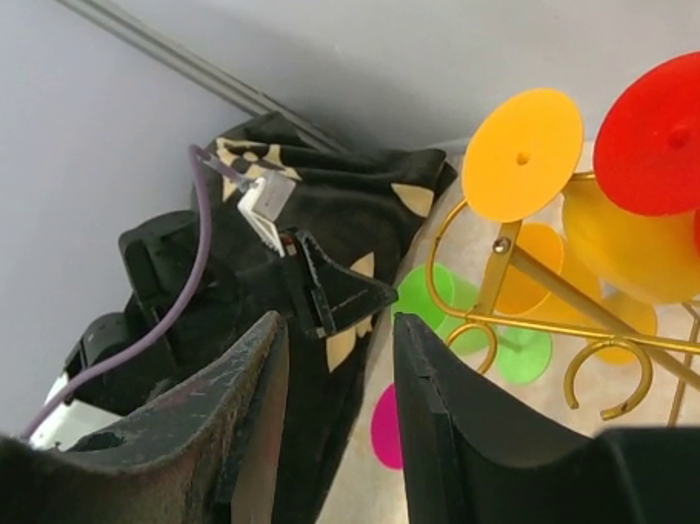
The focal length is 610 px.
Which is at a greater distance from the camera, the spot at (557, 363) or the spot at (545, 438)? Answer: The spot at (557, 363)
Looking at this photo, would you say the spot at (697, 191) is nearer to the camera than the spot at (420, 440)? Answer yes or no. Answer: No
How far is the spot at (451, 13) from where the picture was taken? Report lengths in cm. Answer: 61.4 centimeters
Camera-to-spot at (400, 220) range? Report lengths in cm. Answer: 86.4 centimeters
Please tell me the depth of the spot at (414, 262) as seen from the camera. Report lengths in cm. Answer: 88.0 centimeters
